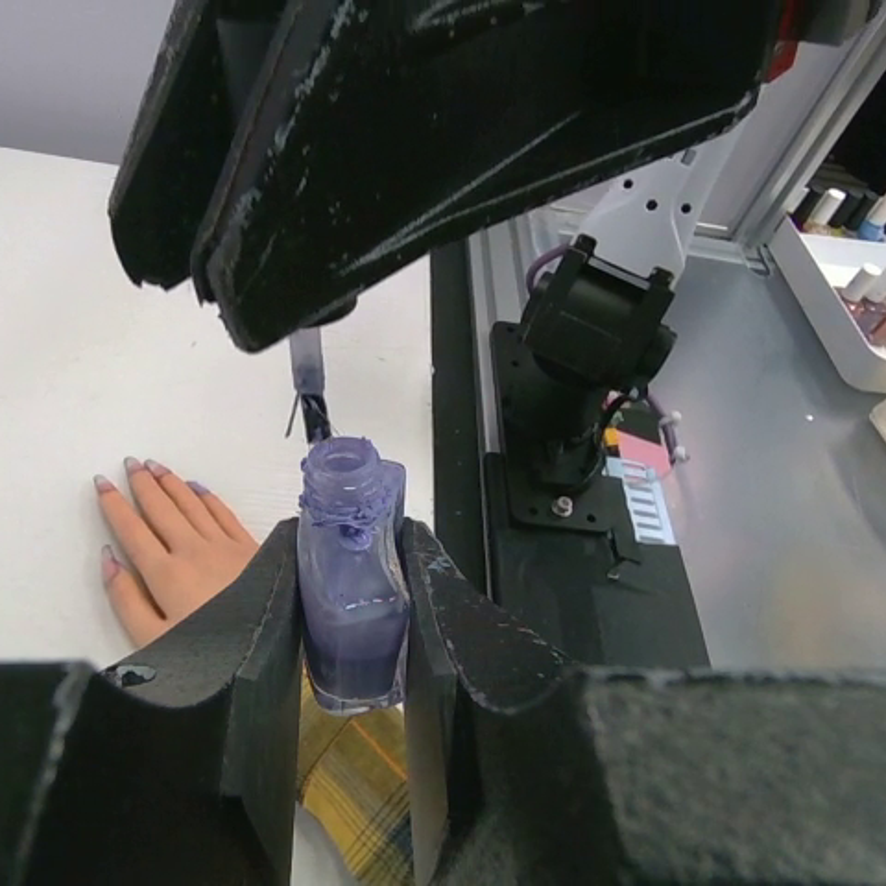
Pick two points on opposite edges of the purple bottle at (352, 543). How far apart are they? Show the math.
Actual span ≈ 4.8 cm
Endpoints: (349, 437), (357, 710)
Span in pixels = √((357 - 349)² + (710 - 437)²) = 273 px
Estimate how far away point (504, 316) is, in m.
0.610
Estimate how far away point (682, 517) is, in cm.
50.2
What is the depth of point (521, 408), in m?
0.508
